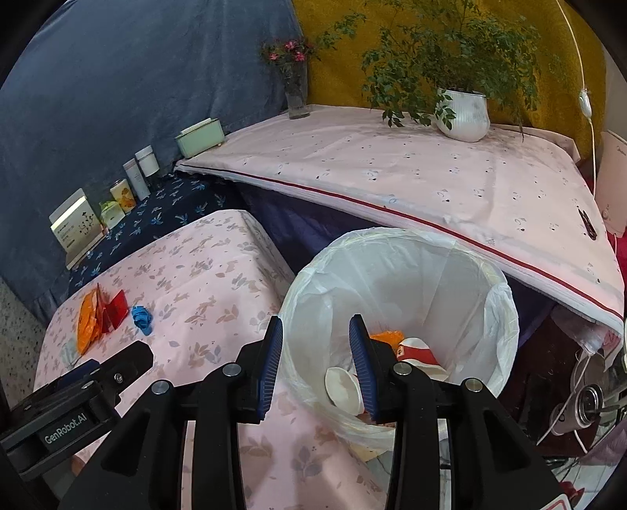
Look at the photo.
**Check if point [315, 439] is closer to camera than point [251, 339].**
Yep.

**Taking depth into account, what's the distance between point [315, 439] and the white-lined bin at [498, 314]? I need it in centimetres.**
21.2 centimeters.

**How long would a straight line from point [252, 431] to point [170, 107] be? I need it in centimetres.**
114.7 centimeters.

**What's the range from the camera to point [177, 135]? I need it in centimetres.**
84.0 centimeters.

